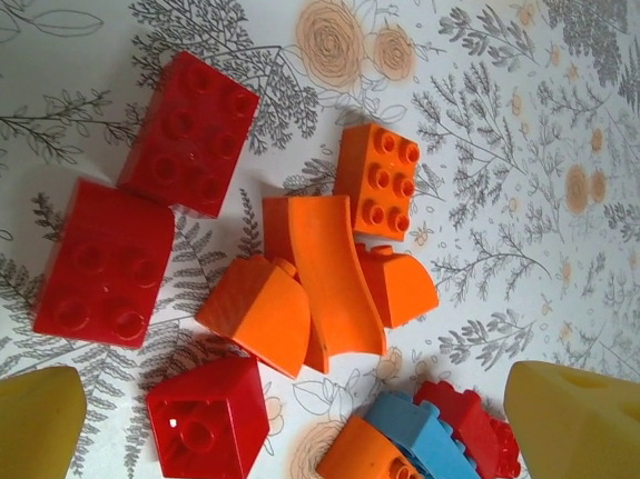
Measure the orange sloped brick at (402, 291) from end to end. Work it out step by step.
Real size ≈ 3.4 cm
Edge pixels: (385, 245), (413, 317)
Size in pixels = √((413 - 385)² + (317 - 245)²) = 77 px
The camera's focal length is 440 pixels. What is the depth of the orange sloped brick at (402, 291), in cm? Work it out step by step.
Distance = focal length × real size / size in pixels = 440 × 3.4 / 77 = 19.4 cm
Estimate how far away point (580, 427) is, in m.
0.072
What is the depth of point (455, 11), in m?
0.252
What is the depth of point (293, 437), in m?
0.192
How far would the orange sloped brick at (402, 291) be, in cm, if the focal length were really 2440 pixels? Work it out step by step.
Distance = focal length × real size / size in pixels = 2440 × 3.4 / 77 = 107.7 cm
